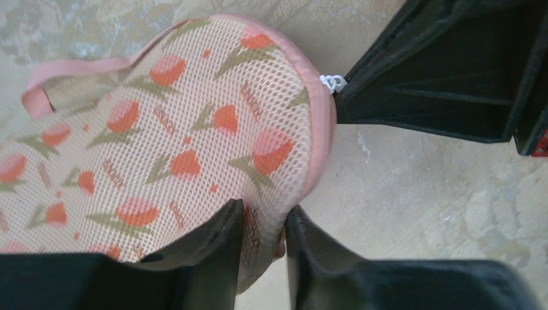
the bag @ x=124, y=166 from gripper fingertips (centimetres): 10.3
